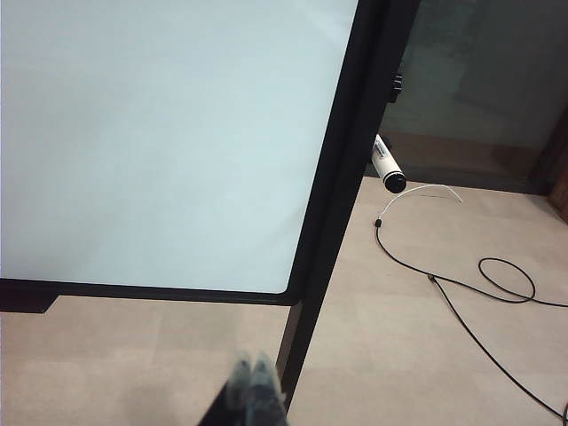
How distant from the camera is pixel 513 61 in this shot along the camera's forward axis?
78.26 inches

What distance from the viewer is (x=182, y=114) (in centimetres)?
30.5

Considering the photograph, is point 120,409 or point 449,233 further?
point 449,233

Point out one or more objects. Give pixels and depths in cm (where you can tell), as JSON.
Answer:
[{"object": "dark glass wall", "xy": [479, 80]}, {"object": "pen", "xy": [388, 168], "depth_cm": 29.8}]

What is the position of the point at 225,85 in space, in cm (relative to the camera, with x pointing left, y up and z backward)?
(4.6, 9.2, -29.5)

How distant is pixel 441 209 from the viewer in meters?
2.096

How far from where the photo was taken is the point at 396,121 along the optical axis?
2.080 meters

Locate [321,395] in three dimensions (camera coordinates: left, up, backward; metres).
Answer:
(-0.086, -0.487, -1.074)

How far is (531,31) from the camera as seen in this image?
190.9cm

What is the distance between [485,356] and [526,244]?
89.8 cm

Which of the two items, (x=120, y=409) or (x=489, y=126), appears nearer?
(x=120, y=409)

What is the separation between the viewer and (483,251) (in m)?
1.833

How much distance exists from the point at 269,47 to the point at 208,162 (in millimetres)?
103

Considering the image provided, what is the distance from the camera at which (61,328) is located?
1129mm

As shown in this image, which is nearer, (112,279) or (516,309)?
(112,279)

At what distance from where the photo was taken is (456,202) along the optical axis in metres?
2.202

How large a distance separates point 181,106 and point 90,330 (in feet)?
3.441

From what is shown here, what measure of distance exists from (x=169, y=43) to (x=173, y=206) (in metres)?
0.135
